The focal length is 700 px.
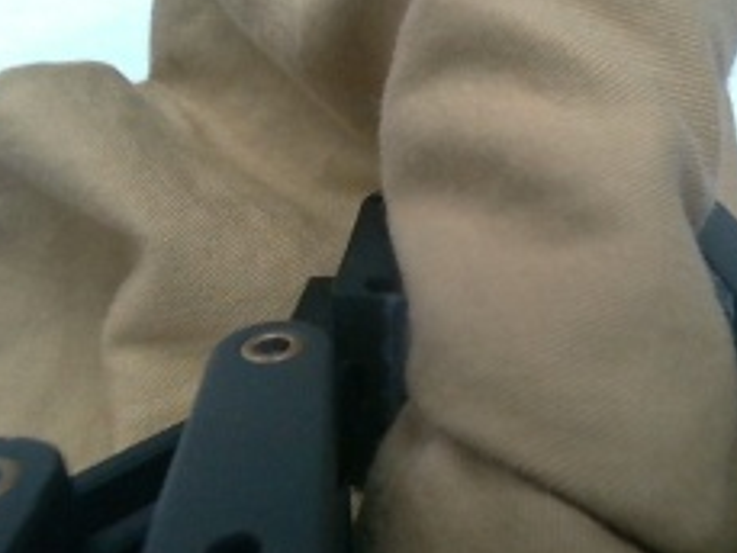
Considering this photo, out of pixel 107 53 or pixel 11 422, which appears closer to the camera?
pixel 11 422

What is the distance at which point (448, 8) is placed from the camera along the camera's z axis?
0.260 feet

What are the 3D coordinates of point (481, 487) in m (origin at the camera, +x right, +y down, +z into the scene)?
(0.011, 0.020, 0.066)

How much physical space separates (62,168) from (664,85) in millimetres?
87

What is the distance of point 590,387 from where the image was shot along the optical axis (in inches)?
2.54

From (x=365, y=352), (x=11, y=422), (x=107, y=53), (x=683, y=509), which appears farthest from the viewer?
(x=107, y=53)

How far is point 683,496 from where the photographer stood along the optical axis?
2.43 inches

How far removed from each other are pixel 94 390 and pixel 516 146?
0.271 ft

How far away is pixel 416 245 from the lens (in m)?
0.079

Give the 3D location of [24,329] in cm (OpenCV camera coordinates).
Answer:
(-5.4, 0.9, 12.1)

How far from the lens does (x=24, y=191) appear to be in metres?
0.116

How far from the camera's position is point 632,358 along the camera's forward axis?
0.065 meters

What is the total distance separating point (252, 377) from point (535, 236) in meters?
0.033

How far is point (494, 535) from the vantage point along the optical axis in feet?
0.207

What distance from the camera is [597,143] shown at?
71mm

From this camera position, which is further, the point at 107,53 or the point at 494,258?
the point at 107,53

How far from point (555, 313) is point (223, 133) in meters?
0.079

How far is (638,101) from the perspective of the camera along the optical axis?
72 millimetres

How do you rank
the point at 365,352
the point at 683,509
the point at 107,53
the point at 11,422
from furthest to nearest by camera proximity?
the point at 107,53 → the point at 11,422 → the point at 365,352 → the point at 683,509

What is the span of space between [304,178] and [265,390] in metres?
0.060

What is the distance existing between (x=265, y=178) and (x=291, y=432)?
68 millimetres

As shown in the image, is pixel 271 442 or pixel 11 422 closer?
pixel 271 442

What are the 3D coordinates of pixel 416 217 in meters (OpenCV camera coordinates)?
(0.006, -0.007, 0.081)
